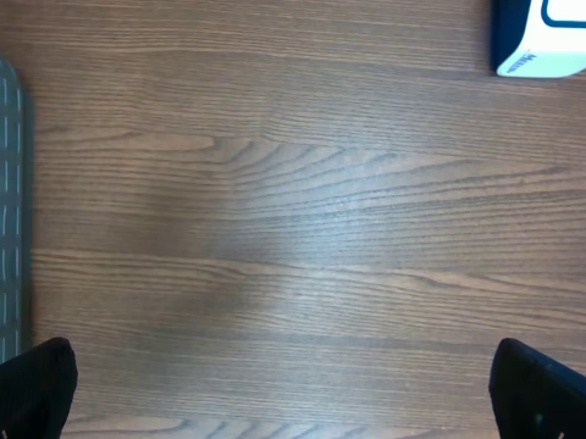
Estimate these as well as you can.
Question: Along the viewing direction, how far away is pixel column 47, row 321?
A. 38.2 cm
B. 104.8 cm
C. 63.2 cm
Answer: A. 38.2 cm

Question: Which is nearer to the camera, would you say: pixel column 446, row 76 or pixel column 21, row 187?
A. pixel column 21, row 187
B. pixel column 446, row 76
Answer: A. pixel column 21, row 187

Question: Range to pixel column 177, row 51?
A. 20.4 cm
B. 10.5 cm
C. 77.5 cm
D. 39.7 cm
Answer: D. 39.7 cm

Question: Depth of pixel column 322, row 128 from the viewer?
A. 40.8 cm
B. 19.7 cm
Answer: A. 40.8 cm

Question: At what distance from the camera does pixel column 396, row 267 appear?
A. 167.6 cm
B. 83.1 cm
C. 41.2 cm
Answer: C. 41.2 cm

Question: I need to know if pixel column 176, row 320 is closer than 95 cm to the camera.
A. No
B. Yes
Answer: B. Yes

